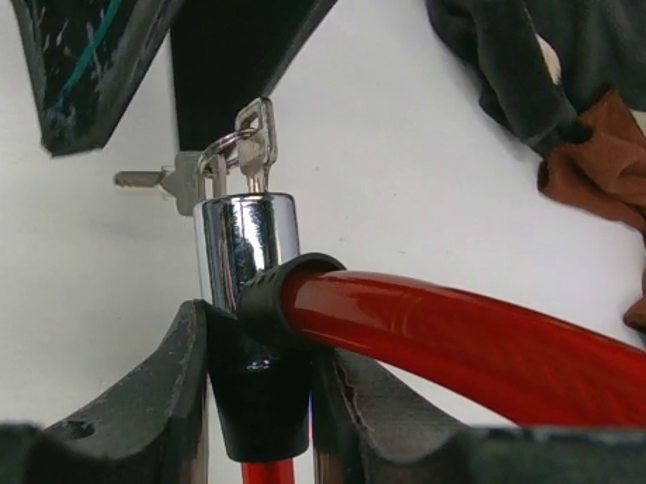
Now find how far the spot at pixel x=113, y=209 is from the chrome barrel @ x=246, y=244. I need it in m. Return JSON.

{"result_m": 0.154}

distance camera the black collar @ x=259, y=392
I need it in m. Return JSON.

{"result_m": 0.123}

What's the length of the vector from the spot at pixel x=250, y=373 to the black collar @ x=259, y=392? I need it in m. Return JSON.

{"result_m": 0.004}

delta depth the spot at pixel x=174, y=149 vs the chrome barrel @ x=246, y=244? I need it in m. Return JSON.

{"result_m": 0.163}

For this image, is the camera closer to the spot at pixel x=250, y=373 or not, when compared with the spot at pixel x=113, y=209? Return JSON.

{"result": true}

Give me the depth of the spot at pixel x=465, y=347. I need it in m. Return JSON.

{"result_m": 0.073}

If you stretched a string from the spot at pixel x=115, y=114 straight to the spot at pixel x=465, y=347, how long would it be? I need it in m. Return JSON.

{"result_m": 0.080}

